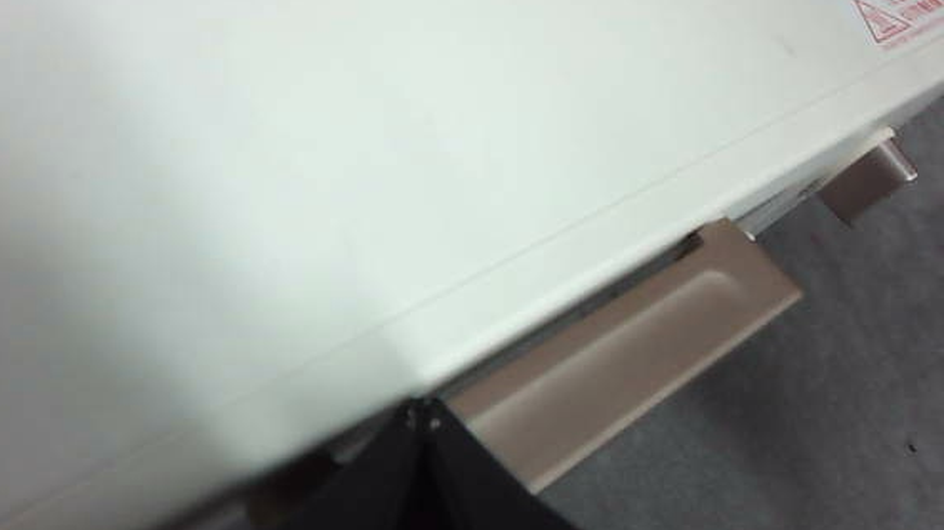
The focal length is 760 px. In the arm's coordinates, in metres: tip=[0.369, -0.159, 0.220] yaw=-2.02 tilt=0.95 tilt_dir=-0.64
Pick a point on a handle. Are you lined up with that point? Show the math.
Handle: at (619, 357)
Going straight down, the gripper lands at: (415, 470)
Error right in the image ≈ 0.045 m
Error up in the image ≈ 0.028 m
Image right, in the arm's axes = (cos(yaw), sin(yaw)) = (cos(-2.02), sin(-2.02)) = (-0.434, -0.901)
Image up, in the arm's axes = (-sin(yaw), cos(yaw)) = (0.901, -0.434)
Move = error right × image right + error up × image up = 0.045 × (-0.434, -0.901) + 0.028 × (0.901, -0.434) = (0.006, -0.053) m
New position = tip + move = (0.369, -0.159) + (0.006, -0.053) = (0.375, -0.212) m
Length of the move = √(0.006² + (-0.053)²) = 0.053 m
Lined up (within 0.02 m)? 0.053 ≥ 0.02, so no
